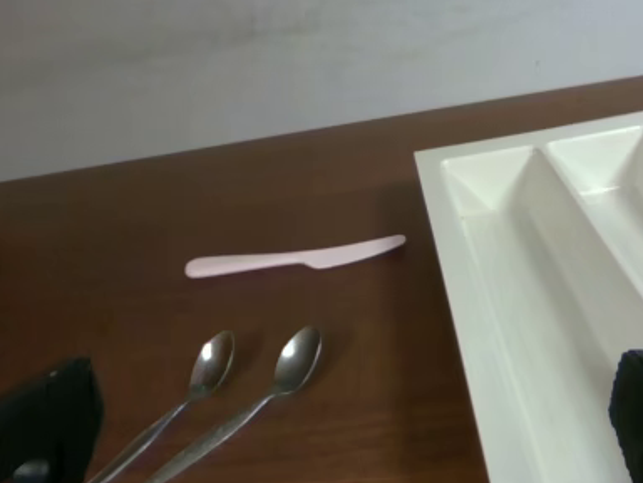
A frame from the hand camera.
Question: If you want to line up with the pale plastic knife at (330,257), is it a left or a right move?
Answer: Left.

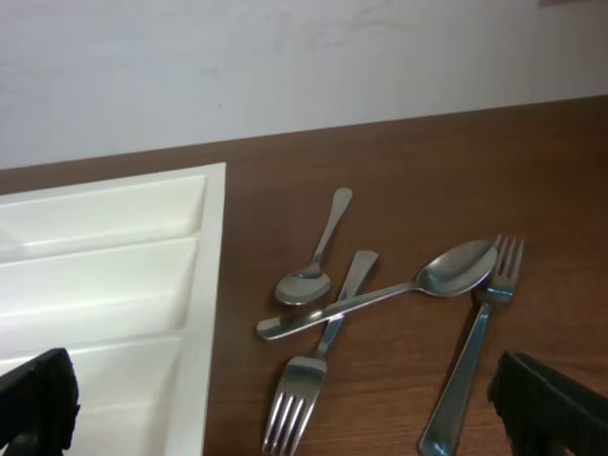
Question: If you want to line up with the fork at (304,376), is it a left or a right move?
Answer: Right.

